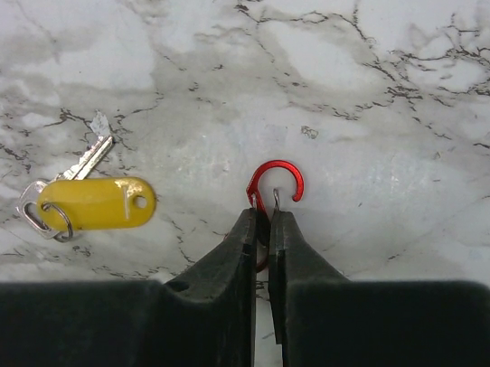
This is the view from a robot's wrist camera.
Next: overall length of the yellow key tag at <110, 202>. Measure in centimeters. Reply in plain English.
The longest side of the yellow key tag at <110, 202> is approximately 5.0 cm.
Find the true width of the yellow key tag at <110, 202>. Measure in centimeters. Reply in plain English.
From the image, the width of the yellow key tag at <110, 202> is estimated at 2.2 cm.
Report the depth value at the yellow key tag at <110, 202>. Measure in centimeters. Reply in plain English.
The distance from the camera to the yellow key tag at <110, 202> comes out to 15.1 cm.
